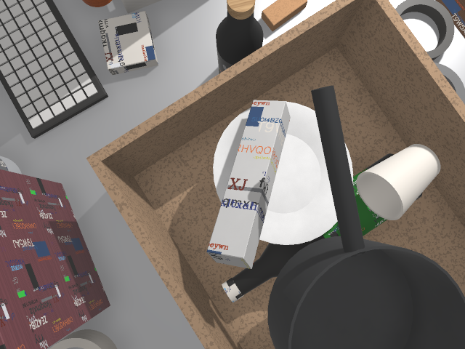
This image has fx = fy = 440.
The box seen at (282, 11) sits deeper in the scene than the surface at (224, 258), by 200 mm.
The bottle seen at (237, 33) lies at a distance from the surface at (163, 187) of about 265 mm.
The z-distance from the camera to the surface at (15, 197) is 498 mm.
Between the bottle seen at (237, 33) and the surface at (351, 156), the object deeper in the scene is the surface at (351, 156).
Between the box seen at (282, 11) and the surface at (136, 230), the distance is 406 mm.
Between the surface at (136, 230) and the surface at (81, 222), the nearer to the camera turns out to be the surface at (136, 230).
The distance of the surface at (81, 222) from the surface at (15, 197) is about 171 mm.
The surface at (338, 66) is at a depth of 685 mm.
